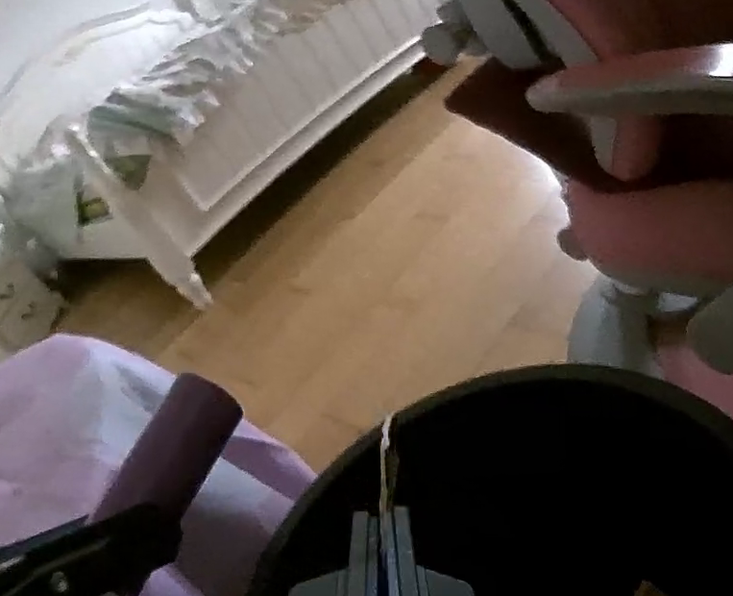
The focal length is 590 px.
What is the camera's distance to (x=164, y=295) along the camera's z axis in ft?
6.881

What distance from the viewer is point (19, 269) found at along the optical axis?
2.666m

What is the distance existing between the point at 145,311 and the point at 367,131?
111.3 centimetres

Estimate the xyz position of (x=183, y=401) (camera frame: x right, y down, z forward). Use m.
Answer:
(-0.058, 0.031, 0.179)

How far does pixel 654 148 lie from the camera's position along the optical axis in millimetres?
426

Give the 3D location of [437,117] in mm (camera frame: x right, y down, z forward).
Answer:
(256, -667, 2104)

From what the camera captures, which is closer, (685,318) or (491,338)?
(685,318)

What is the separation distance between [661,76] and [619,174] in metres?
0.190

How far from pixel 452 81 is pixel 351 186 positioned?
78.1cm

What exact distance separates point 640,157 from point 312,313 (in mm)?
1098

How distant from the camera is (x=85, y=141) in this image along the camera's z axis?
1529 mm

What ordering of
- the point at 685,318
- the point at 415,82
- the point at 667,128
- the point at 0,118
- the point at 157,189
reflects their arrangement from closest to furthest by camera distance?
the point at 667,128
the point at 685,318
the point at 157,189
the point at 415,82
the point at 0,118

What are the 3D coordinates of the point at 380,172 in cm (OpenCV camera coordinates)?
(4.7, -41.7, 194.1)

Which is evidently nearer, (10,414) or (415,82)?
(10,414)

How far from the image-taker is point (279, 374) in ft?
4.390

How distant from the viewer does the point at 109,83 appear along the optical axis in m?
3.364

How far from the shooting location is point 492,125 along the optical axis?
1.796ft

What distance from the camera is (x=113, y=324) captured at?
2197 millimetres

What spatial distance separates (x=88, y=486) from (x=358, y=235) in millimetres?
1439

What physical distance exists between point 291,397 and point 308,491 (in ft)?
3.037

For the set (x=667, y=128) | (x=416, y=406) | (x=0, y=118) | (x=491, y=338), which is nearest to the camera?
(x=416, y=406)

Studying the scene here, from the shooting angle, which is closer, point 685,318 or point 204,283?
point 685,318

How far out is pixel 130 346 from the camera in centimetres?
193.3
